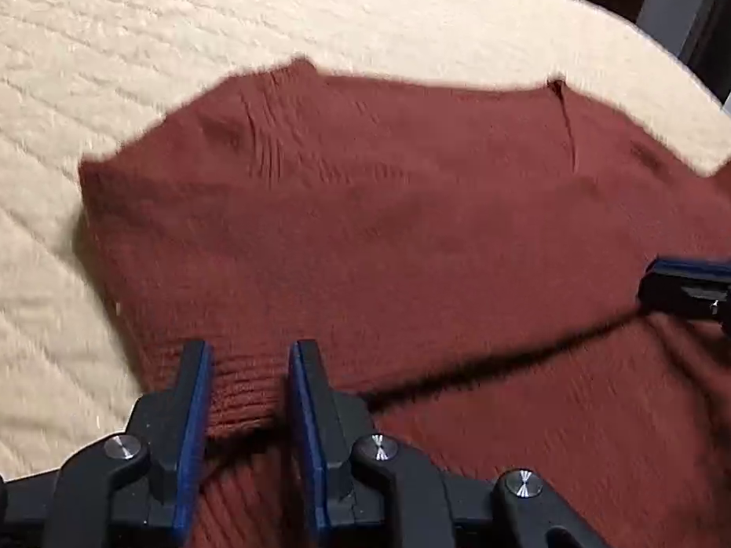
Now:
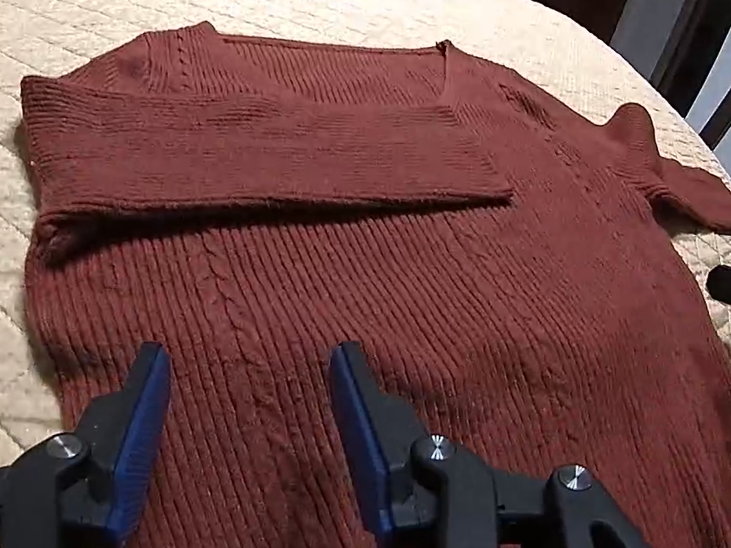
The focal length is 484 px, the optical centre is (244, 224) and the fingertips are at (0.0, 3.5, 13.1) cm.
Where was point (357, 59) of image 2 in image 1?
[484, 109]
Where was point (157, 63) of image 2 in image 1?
[260, 127]
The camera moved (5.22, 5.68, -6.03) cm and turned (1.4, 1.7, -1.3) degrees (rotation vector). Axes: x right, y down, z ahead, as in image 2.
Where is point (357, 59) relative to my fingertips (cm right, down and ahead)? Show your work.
In image 1: (484, 109)
Lens distortion: too large to triangulate
Depth ≈ 32.0 cm
Right of the camera ≈ 7.9 cm
Down from the camera ≈ -11.6 cm
From the fingertips = (right, down, depth) - fingertips = (7.9, -11.6, 32.0) - (0.0, 3.5, 13.1) = (7.9, -15.1, 18.9) cm
Between the fingers? no
